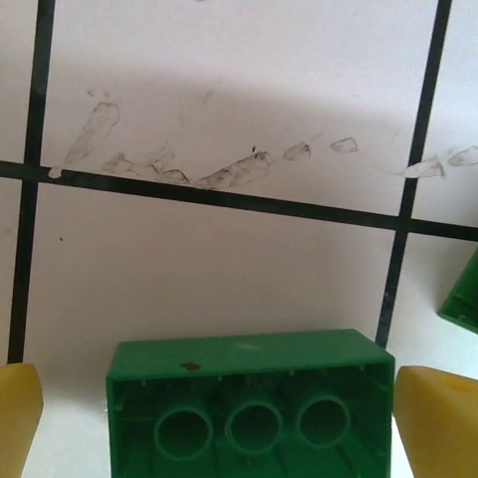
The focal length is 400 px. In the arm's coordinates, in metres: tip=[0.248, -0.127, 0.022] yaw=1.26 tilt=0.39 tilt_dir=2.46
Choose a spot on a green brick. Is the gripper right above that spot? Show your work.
Green brick: at (248, 403)
Going straight down, the gripper lands at: (217, 384)
Gap right in the image ≈ 0.006 m
Gap up in the image ≈ -0.001 m
Image right, in the arm's axes = (cos(yaw), sin(yaw)) = (cos(1.26), sin(1.26)) = (0.306, 0.952)
Image up, in the arm's axes = (-sin(yaw), cos(yaw)) = (-0.952, 0.306)
Move = gap right × image right + gap up × image up = 0.006 × (0.306, 0.952) + (-0.001) × (-0.952, 0.306) = (0.003, 0.005) m
Target = tip + move = (0.248, -0.127) + (0.003, 0.005) = (0.251, -0.122) m
Length of the move = √(0.003² + 0.005²) = 0.006 m
Lined up (within 0.02 m)? 0.006 < 0.02, so yes
